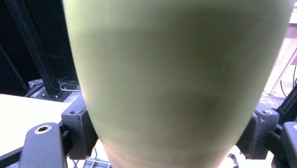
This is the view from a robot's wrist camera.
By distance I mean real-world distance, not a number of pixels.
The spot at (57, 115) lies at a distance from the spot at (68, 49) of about 105.9 centimetres.
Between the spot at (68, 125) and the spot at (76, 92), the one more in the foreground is the spot at (68, 125).
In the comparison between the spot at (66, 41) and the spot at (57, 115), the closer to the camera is the spot at (57, 115).
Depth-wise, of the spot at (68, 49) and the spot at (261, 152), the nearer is the spot at (261, 152).
